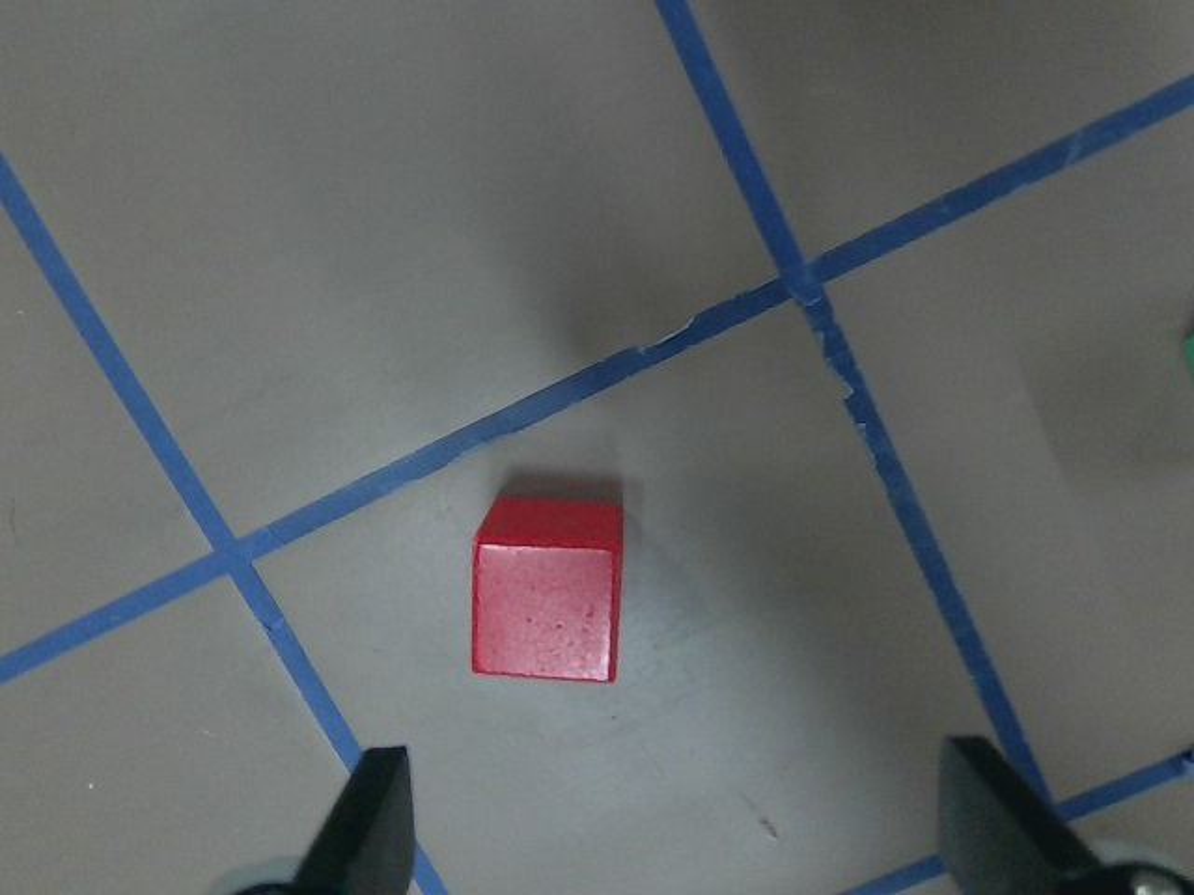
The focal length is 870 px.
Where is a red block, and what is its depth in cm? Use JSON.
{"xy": [545, 554], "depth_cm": 27.6}
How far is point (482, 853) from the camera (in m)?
0.36
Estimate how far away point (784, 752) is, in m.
0.34
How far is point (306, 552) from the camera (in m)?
0.33
